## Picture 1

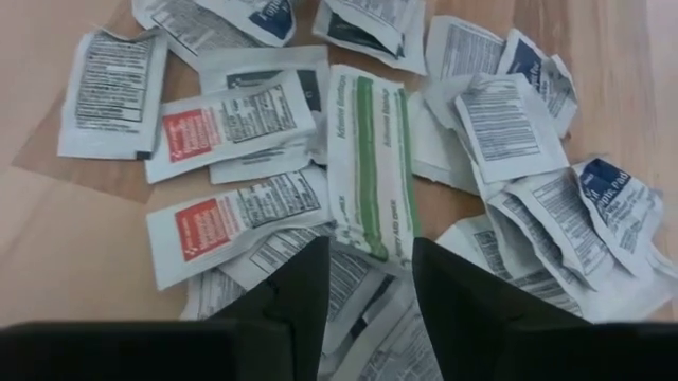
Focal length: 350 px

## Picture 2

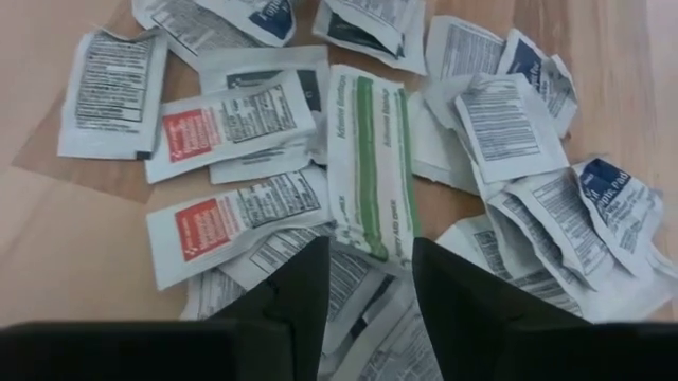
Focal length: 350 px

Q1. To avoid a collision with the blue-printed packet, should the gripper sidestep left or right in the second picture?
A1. left

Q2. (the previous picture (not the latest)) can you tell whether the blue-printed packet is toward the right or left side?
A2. right

